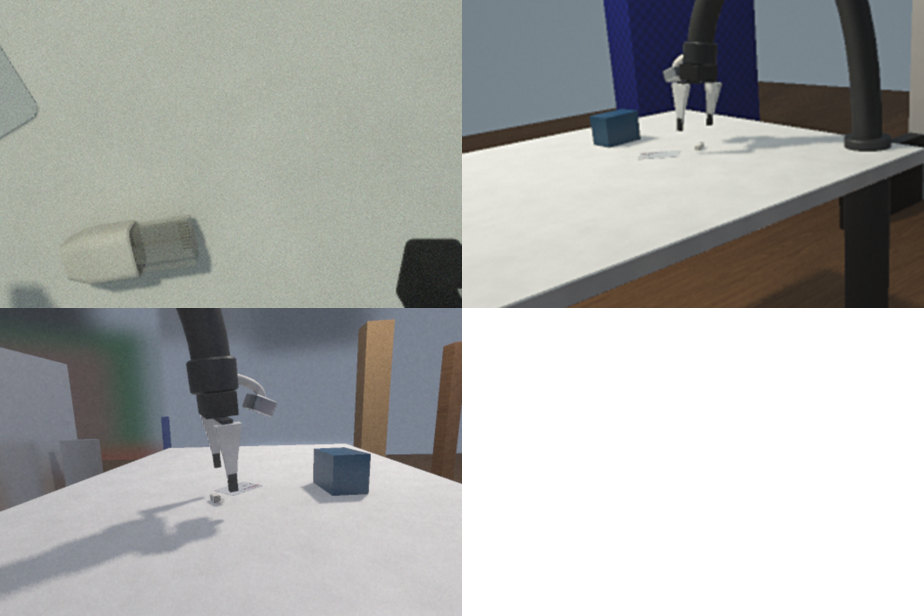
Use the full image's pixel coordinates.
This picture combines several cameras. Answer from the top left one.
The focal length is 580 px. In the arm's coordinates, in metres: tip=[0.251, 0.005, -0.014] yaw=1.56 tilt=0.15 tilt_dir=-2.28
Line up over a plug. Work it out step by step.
Plug: pixel (128, 249)
Going straight down, the gripper lands at: (163, 195)
Error right in the image ≈ -0.007 m
Error up in the image ≈ -0.011 m
Image right, in the arm's axes = (cos(yaw), sin(yaw)) = (cos(1.56), sin(1.56)) = (0.011, 1.000)
Image up, in the arm's axes = (-sin(yaw), cos(yaw)) = (-1.000, 0.011)
Move = error right × image right + error up × image up = -0.007 × (0.011, 1.000) + (-0.011) × (-1.000, 0.011) = (0.011, -0.007) m
Goal = tip + move = (0.251, 0.005) + (0.011, -0.007) = (0.262, -0.002) m
Distance to move = √(0.011² + (-0.007)²) = 0.013 m
Lined up already (within 0.02 m)? 0.013 < 0.02, so yes
